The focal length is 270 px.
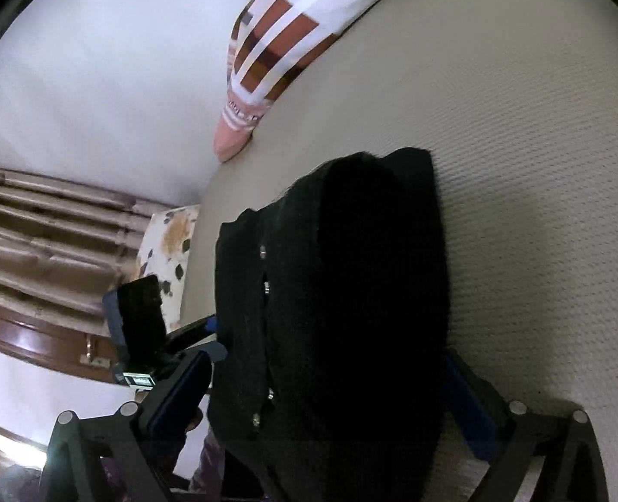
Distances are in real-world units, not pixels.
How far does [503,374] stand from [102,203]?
59.12 inches

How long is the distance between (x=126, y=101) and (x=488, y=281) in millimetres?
958

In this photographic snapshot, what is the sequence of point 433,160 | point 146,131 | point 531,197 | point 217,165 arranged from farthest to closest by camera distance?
point 217,165 > point 146,131 > point 433,160 > point 531,197

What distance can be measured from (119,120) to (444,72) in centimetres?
96.6

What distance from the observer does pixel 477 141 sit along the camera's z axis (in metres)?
0.115

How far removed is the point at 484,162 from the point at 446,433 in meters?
0.134

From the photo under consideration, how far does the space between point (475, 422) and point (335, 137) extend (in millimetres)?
243

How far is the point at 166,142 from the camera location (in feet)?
2.676

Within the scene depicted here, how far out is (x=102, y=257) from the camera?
3.320 ft

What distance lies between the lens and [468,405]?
67 millimetres

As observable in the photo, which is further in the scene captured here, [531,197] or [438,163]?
[438,163]

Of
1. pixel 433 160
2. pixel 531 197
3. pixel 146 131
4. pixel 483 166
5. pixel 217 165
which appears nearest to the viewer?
pixel 531 197

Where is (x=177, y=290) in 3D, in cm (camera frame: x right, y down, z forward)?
(-44.8, 12.4, 82.2)

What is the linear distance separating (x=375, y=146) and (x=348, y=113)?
0.067 m

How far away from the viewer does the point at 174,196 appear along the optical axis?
1175mm

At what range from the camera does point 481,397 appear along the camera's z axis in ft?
0.208

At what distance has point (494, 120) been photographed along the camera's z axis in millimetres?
106

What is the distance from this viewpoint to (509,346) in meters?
0.081

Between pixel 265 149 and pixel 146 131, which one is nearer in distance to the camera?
pixel 265 149

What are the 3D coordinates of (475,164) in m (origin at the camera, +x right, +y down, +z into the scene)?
(0.085, -0.047, 0.114)

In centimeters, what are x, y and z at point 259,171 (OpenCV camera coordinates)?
(-7.9, -12.7, 40.9)

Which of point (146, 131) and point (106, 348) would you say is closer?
point (146, 131)

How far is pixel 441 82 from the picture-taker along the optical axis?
0.465 feet
